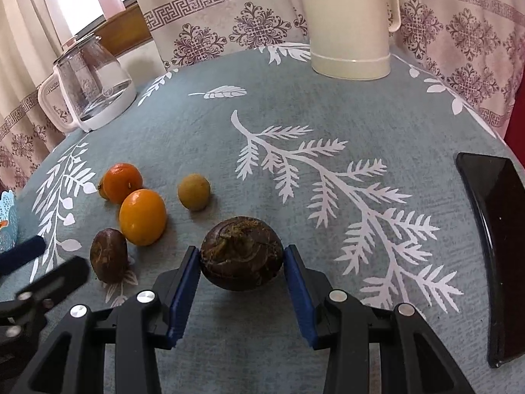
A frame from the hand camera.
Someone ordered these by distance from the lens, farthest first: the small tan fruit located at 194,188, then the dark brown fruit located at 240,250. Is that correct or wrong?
Correct.
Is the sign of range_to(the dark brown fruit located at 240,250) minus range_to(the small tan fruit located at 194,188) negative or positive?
Negative.
